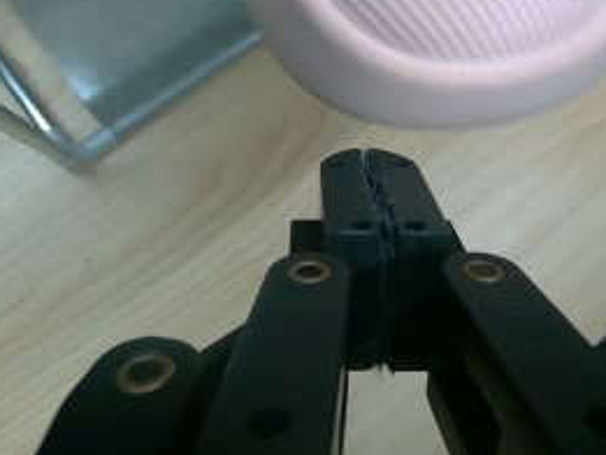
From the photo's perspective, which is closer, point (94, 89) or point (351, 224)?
point (351, 224)

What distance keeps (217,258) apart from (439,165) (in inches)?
6.31

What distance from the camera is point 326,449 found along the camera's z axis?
1.95 inches

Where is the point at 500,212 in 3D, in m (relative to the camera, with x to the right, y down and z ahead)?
(0.137, -0.011, 0.342)

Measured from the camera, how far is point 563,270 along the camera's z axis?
34.7 cm

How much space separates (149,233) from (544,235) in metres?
0.265

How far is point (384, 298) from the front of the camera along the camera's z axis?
3.59 inches

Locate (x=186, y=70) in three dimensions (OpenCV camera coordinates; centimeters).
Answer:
(-7.3, -9.9, 31.7)

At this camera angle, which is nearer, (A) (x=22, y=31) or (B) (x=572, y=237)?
(A) (x=22, y=31)

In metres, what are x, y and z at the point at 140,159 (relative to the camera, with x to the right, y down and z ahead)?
(-0.100, -0.043, 0.316)

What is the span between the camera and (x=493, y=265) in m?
0.080

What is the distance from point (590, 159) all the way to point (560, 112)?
0.133ft

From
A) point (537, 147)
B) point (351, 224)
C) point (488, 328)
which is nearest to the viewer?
point (488, 328)

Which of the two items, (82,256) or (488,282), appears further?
(82,256)

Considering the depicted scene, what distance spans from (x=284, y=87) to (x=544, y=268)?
0.716ft

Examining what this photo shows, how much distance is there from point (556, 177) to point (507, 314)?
1.059 feet

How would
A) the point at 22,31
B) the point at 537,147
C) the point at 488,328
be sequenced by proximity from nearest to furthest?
the point at 488,328 → the point at 22,31 → the point at 537,147

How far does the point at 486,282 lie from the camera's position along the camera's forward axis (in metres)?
0.076

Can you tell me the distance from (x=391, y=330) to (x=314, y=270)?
21mm

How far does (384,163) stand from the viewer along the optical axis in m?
0.127

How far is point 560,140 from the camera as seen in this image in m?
0.350

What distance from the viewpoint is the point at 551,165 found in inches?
13.70

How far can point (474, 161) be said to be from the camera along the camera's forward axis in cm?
34.1
